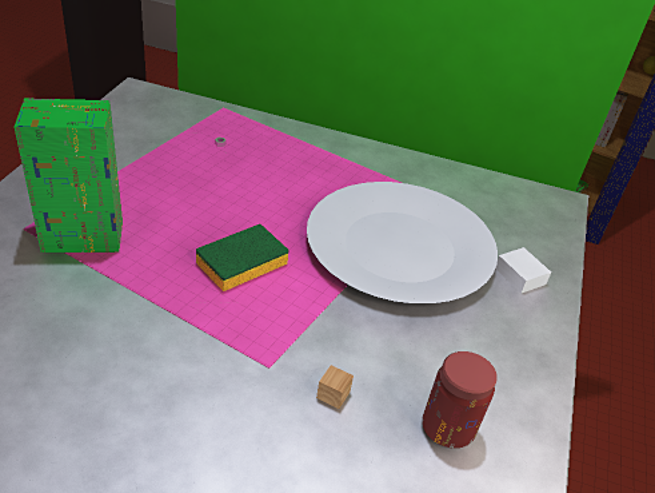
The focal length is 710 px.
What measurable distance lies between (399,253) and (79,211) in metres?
0.431

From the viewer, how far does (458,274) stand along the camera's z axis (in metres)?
0.963

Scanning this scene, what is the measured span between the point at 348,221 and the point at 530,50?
51.7 cm

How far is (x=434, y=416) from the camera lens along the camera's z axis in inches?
28.94

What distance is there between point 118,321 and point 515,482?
1.602 feet

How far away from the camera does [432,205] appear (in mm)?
1076

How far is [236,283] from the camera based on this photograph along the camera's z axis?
0.904 m

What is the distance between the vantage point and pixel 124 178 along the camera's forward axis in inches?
41.89

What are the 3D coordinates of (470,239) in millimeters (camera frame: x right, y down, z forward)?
(204, -9, 1022)

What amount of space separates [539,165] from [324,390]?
32.46 inches

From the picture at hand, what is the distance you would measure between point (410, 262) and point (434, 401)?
0.285 m

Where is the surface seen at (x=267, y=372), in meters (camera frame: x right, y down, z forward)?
(-0.069, 0.145, 0.806)

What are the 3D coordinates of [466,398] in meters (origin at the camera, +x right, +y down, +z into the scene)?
(0.138, 0.151, 0.698)

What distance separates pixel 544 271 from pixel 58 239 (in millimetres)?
649

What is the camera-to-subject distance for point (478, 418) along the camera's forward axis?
28.39 inches

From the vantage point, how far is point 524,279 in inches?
37.44

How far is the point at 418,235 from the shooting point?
1.028 metres

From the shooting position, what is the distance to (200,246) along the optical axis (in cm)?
96.2
